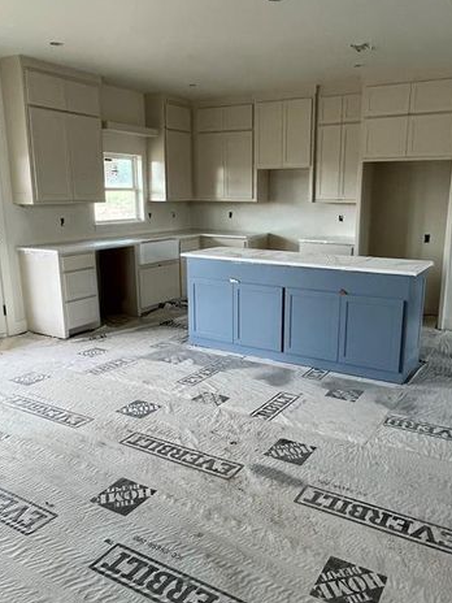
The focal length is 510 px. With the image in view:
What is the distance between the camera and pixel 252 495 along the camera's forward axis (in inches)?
100

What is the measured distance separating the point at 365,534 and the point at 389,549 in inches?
4.7

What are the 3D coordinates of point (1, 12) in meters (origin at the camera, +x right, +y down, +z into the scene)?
(-1.59, -2.06, 3.70)

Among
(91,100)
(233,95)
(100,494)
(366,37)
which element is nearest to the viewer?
(100,494)

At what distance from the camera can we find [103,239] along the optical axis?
20.5 feet

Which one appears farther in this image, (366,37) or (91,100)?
(91,100)

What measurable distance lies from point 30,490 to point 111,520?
0.53 meters

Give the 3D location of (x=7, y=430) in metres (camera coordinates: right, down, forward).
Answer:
(-1.41, 0.83, 3.28)

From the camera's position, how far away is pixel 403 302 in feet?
12.5

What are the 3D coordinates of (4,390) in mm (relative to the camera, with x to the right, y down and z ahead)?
(-1707, 688, 3947)

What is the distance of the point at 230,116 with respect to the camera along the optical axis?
276 inches

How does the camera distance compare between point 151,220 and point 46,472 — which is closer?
point 46,472

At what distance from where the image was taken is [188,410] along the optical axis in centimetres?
354

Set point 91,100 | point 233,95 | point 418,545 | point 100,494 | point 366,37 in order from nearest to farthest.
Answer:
point 418,545
point 100,494
point 366,37
point 91,100
point 233,95

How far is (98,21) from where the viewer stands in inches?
152

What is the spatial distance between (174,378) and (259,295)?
1050 mm

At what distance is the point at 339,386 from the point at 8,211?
148 inches

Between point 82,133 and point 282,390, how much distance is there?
366 centimetres

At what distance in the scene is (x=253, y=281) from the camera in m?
4.49

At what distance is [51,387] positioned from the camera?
13.1 ft

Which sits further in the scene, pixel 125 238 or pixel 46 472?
pixel 125 238

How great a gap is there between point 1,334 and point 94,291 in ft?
3.40

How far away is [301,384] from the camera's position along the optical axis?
3.97 meters
